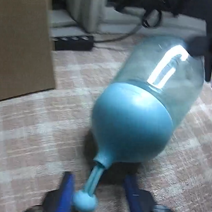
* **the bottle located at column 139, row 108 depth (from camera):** 10.8 cm.
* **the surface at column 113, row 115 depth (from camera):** 11.0 cm.
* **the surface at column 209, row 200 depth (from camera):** 13.3 cm.
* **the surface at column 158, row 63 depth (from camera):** 12.3 cm.
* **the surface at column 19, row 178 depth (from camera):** 12.5 cm.
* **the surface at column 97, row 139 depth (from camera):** 12.0 cm.
